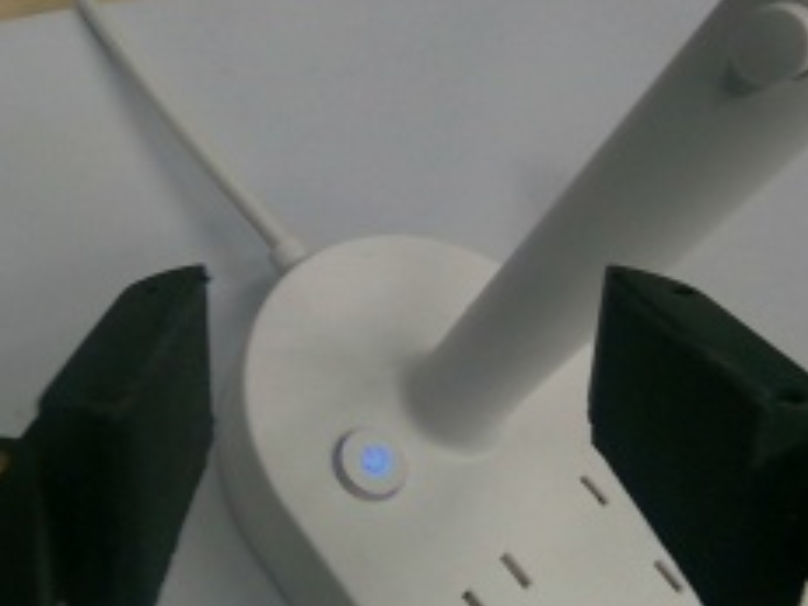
From where this photo was taken, how far away is the small round button seen at (369, 457) in centimetres? Number only.
16.3

In this image, is the small round button seen at (369, 457) narrower than 3 cm? Write 1 for yes and 0 for no.
1

